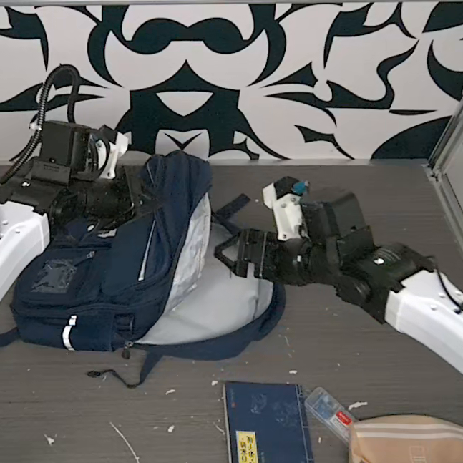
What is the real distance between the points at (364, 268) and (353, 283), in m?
0.019
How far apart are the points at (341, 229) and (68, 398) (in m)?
0.533
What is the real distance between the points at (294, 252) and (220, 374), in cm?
31.8
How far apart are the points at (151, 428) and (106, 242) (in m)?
0.313
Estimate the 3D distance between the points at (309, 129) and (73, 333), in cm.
70.8
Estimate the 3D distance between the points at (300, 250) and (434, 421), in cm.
39.9
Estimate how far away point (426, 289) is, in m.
0.557
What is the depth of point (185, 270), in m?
0.795
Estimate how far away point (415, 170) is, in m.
1.270
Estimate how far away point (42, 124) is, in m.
0.689
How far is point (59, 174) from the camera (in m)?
0.686
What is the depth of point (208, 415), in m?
0.883
